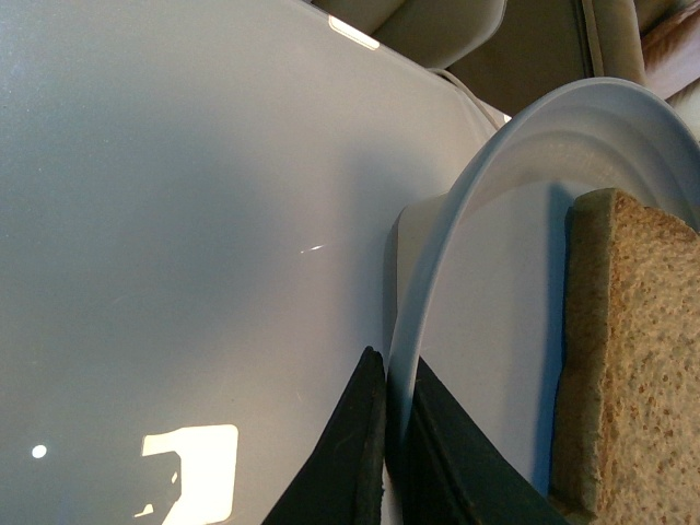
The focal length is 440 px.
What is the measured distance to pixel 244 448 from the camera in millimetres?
357

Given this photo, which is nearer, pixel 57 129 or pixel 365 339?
pixel 57 129

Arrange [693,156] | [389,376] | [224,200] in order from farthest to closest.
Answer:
[224,200] > [693,156] > [389,376]

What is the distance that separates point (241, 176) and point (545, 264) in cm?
32.0

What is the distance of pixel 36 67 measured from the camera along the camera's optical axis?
1.040 ft

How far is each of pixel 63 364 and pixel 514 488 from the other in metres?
0.318

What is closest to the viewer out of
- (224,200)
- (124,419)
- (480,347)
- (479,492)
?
(479,492)

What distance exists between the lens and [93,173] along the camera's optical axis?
0.327m

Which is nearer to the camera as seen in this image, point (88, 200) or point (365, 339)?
point (88, 200)

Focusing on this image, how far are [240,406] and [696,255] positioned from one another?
12.62 inches

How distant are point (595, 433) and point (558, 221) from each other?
69mm

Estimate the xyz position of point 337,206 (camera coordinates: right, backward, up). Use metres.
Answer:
(-0.012, -0.465, 0.066)

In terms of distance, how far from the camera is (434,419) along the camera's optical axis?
7.6 centimetres

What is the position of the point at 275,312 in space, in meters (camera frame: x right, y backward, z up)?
(-0.067, -0.398, -0.040)

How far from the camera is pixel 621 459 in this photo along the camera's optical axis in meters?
0.124

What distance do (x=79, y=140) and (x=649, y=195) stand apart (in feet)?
1.192

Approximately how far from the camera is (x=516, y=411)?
130 millimetres

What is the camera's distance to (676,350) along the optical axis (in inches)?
5.75

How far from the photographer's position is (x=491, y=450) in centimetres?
7.0

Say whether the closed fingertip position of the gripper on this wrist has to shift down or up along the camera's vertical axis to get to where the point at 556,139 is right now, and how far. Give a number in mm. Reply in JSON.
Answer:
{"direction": "up", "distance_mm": 63}

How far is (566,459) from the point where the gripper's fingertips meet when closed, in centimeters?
7.2

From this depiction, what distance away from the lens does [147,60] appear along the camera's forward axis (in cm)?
36.9

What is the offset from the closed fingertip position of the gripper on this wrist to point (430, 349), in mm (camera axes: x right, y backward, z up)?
(12, -11, 1)

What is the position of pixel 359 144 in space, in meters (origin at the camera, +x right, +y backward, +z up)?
(0.012, -0.502, 0.143)

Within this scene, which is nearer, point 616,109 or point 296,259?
point 616,109

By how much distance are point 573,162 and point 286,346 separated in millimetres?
302

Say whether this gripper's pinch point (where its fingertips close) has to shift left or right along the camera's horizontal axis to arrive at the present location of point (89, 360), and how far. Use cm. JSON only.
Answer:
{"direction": "left", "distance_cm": 19.1}
